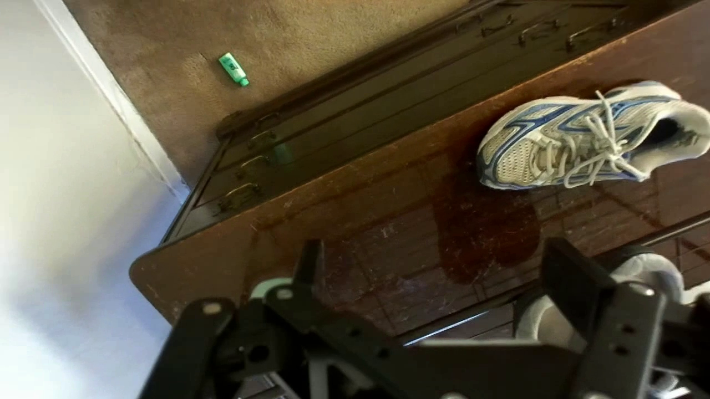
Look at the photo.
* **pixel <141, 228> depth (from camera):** 1050 mm
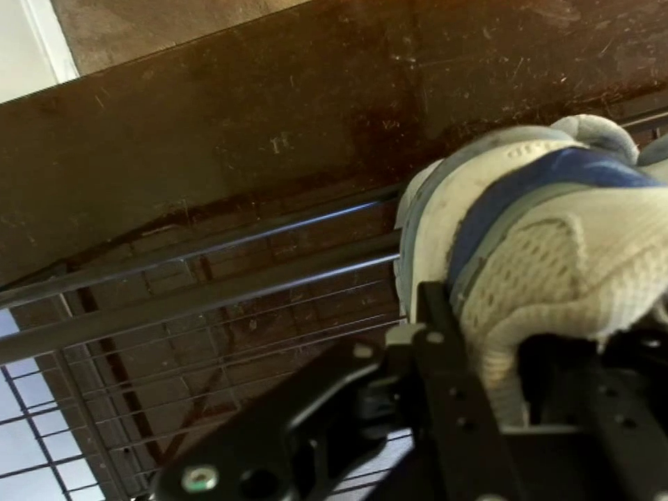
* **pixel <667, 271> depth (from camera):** 97 mm
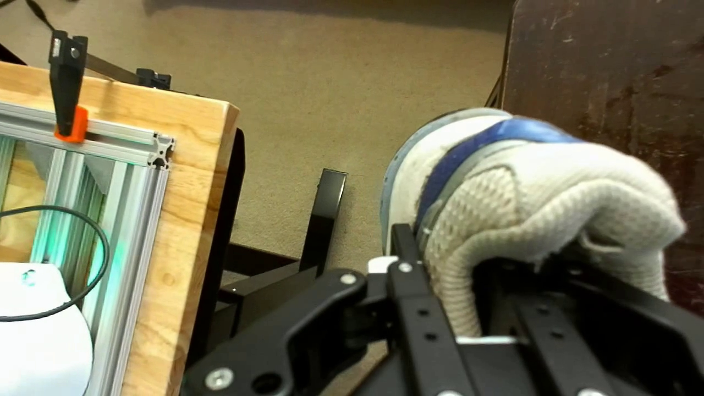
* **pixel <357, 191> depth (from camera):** 1246 mm
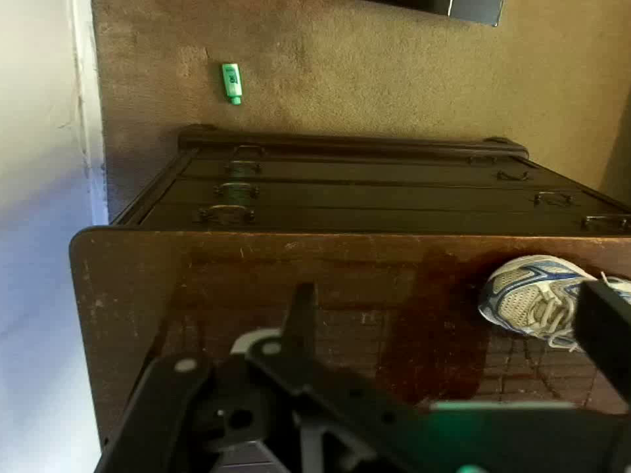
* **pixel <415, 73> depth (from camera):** 1291 mm
